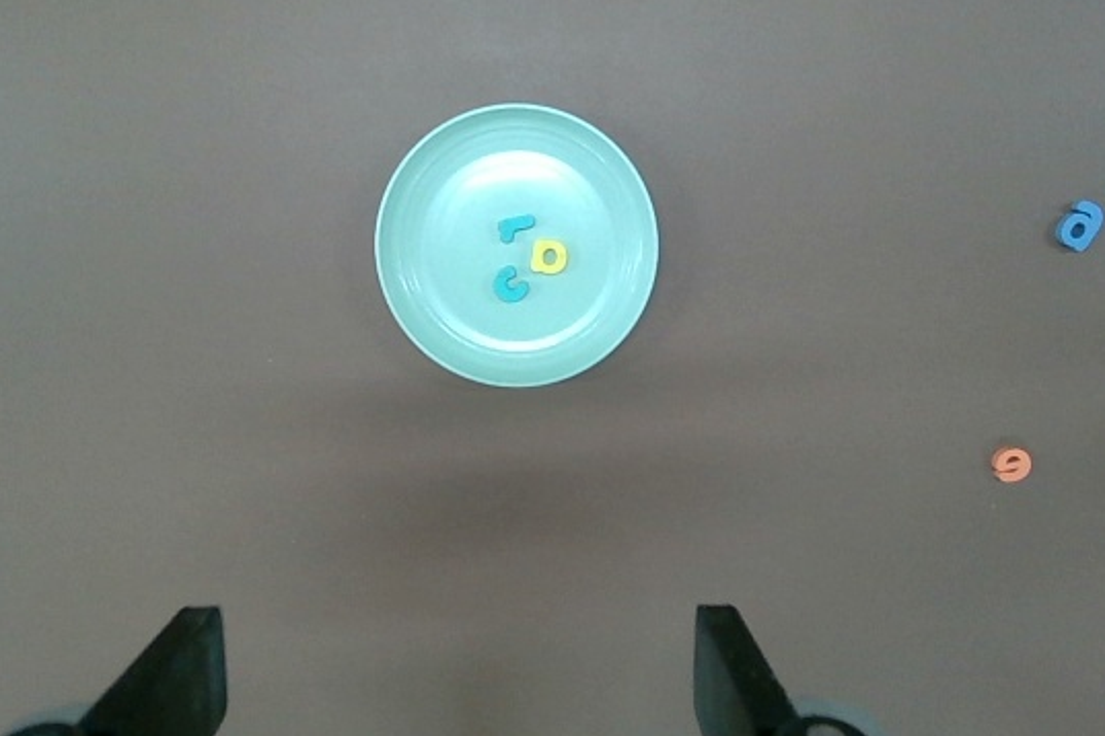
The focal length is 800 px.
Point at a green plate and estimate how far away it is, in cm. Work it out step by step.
Location: (517, 225)
Opposite edges: (375, 245), (657, 245)
Size in the image = 657 − 375 = 282 px
Actual size ≈ 19.7 cm
Distance = focal length × actual size ÷ size in the image = 800 × 19.7 ÷ 282 = 55.9 cm
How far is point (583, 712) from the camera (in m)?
0.64
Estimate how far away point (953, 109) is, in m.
0.56
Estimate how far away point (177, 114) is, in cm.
57.3
